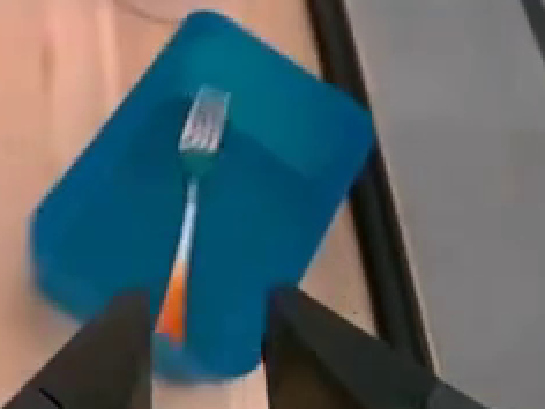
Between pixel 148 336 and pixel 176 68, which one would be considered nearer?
pixel 148 336

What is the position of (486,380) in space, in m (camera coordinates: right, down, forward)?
(0.395, 0.334, 1.523)

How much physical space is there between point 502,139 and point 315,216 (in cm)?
145.8

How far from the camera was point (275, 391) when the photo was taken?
9.9cm

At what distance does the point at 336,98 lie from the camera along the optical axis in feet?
1.469

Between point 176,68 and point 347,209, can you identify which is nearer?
point 176,68

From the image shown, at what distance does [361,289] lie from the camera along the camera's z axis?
0.473 metres

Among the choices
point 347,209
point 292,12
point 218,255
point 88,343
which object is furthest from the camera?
point 292,12

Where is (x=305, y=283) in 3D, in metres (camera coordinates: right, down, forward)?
(0.018, 0.047, 0.458)

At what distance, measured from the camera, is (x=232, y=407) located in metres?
0.408

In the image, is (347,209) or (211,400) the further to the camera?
(347,209)

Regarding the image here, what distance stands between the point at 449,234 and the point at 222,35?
127.0 centimetres

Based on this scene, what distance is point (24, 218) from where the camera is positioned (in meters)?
0.402

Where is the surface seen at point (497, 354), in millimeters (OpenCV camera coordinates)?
(426, 292, 1561)

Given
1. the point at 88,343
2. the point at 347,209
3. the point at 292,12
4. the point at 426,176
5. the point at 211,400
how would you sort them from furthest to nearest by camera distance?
the point at 426,176
the point at 292,12
the point at 347,209
the point at 211,400
the point at 88,343

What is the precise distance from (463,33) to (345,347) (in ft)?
6.398

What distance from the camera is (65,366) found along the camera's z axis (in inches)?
3.01

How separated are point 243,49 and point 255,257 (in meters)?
0.122

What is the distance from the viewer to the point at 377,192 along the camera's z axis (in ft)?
1.608

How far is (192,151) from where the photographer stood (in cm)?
44.9

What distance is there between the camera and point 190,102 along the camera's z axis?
0.465 m

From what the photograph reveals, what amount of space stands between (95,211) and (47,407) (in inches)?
14.18

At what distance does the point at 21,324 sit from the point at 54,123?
0.414ft
